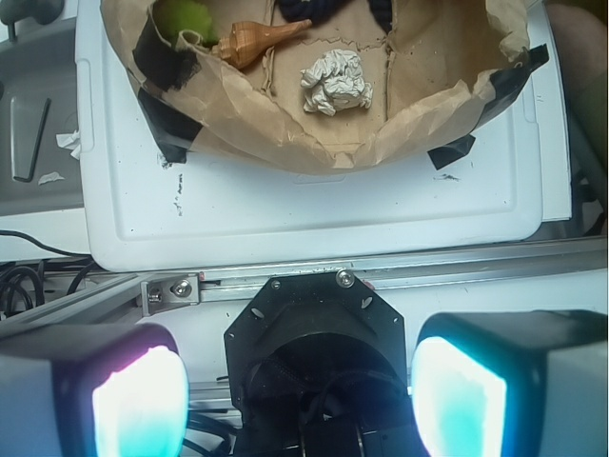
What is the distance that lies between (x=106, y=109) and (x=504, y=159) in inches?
14.43

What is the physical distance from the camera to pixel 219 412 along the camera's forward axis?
0.879 feet

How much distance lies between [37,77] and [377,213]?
0.341 meters

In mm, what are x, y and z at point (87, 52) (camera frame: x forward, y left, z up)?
(268, 185, 164)

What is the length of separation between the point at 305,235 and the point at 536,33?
299 mm

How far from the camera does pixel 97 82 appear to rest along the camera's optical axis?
0.883 ft

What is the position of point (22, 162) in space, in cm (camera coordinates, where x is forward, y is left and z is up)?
(27.8, 25.3, 6.7)

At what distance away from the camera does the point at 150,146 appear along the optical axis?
27.2 cm

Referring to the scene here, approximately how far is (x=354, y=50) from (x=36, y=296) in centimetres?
36.7

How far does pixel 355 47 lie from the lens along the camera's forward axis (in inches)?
10.65

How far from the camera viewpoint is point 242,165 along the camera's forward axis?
0.274 m

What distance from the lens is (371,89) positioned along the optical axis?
269mm

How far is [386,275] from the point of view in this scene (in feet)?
0.906

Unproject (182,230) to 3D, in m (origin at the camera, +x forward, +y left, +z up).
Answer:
(0.272, 0.093, 0.002)

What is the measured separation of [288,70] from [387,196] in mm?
142

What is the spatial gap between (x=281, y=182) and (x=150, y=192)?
11.4 cm

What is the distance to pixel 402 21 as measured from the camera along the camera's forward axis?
25.4 centimetres

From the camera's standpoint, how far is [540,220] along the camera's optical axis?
0.282 meters
